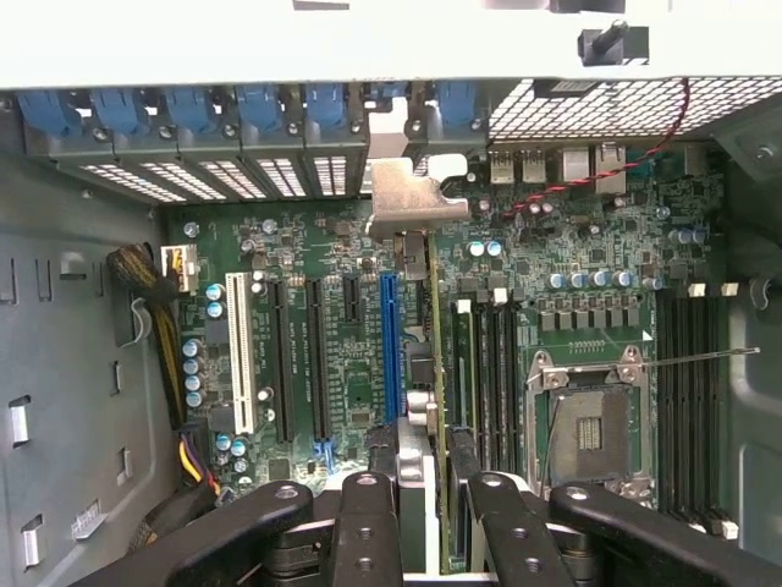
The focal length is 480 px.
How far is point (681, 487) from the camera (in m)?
0.29
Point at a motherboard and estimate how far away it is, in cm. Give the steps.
Pixel: (501, 327)
Edges: (182, 339), (660, 333)
Size in the image = √((660 − 182)² + (339 − 333)²) = 478 px
Physical size ≈ 27.6 cm
Depth = focal length × physical size / size in the image = 480 × 27.6 / 478 = 27.7 cm
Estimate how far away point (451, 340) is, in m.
0.27
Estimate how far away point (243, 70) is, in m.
0.12
